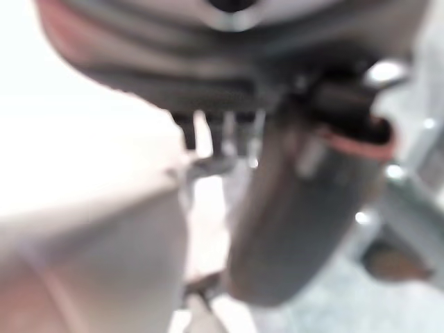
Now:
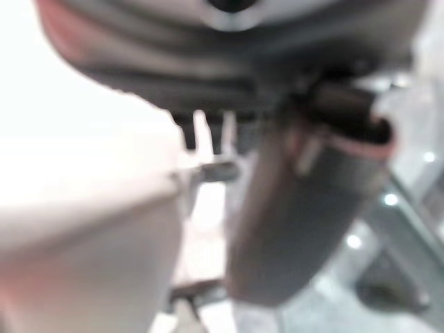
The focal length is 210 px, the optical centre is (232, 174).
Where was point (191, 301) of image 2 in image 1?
[203, 295]
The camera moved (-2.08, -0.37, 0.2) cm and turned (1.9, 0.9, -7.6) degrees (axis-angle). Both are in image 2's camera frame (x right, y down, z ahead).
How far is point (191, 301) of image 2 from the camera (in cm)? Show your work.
Same point in image 1: (203, 295)
Lens distortion: small
Corrected for the turn = (203, 295) rotated by (-1.9, -0.9, 7.6) degrees = (182, 300)
Disparity in x = 182 - 191 = -9 px, too small to triangulate
Depth ~ 50.8 cm
